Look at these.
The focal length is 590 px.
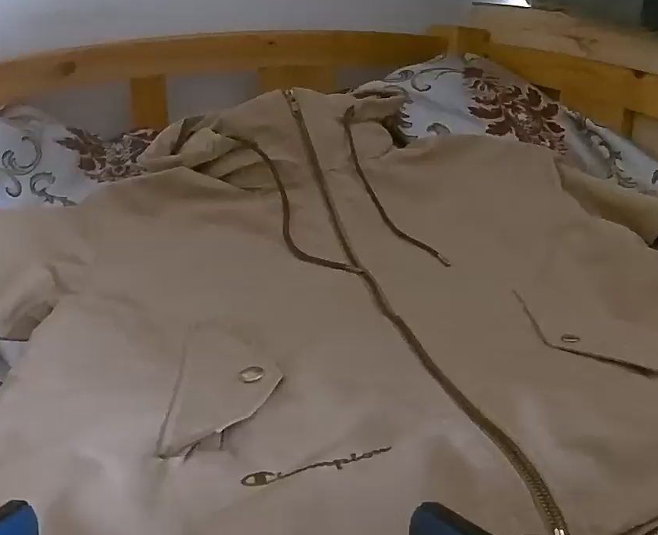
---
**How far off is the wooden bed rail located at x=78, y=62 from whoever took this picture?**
27.3 inches

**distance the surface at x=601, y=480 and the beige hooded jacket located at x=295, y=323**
9.7 inches

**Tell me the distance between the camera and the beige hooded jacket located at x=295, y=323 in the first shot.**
17.1 inches

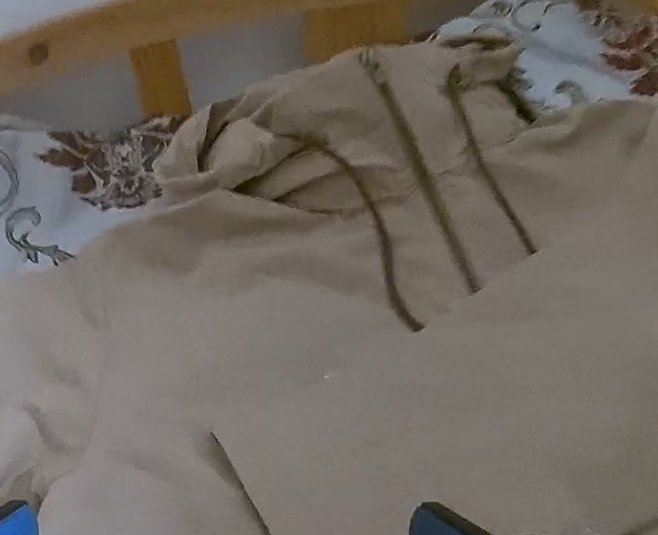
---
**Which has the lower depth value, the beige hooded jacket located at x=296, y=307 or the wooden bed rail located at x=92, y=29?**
the beige hooded jacket

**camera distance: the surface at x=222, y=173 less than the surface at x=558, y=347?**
no

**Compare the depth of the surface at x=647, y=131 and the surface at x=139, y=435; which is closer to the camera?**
the surface at x=139, y=435

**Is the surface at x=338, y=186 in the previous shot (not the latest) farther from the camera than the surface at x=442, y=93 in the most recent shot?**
yes

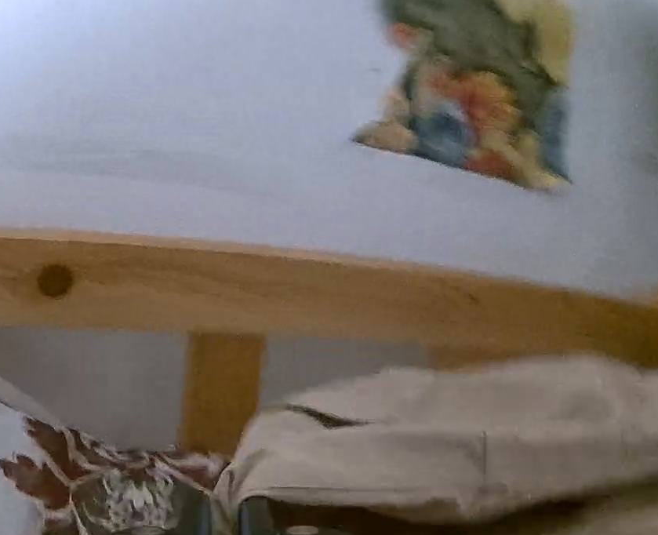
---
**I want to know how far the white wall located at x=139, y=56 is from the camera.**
15.0 inches

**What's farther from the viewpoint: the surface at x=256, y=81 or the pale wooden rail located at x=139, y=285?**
the surface at x=256, y=81

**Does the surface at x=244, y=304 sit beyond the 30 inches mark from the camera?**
no

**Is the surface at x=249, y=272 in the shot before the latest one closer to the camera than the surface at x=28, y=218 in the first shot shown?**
yes

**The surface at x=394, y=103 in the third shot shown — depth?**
18.4 inches

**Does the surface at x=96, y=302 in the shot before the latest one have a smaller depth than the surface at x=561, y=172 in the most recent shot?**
yes

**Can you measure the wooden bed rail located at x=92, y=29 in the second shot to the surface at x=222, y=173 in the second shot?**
9.8 inches

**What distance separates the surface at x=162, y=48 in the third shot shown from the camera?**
15.2 inches

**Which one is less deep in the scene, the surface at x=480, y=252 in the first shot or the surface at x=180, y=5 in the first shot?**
the surface at x=480, y=252 in the first shot

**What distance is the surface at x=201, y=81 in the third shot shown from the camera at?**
15.8 inches

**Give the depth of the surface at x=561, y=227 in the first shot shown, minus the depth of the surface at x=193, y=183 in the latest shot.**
5.7 inches

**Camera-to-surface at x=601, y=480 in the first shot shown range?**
11.0 inches

